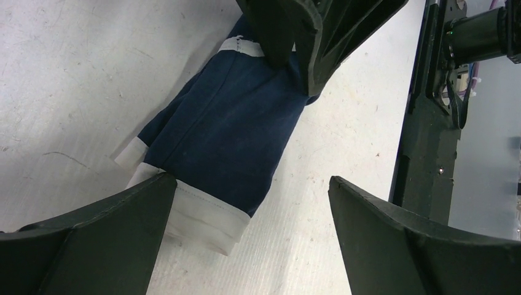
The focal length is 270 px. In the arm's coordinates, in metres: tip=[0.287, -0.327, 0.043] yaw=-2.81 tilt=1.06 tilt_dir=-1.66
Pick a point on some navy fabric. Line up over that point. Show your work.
Navy fabric: pixel (215, 137)
Spot straight below the gripper: (231, 178)
Gap right in the picture: about -0.010 m
Gap up in the picture: about 0.026 m
Picture right, in the arm's axes = (cos(yaw), sin(yaw)) = (cos(-2.81), sin(-2.81)) = (-0.946, -0.326)
Picture up, in the arm's axes = (-sin(yaw), cos(yaw)) = (0.326, -0.946)
Move = gap right * picture right + gap up * picture up = -0.010 * (-0.946, -0.326) + 0.026 * (0.326, -0.946) = (0.018, -0.021) m
Goal = tip + move = (0.287, -0.327) + (0.018, -0.021) = (0.305, -0.348) m
Length of the move = sqrt(0.018^2 + (-0.021)^2) = 0.028 m
Already lined up (within 0.02 m)? 0.028 >= 0.02, so no
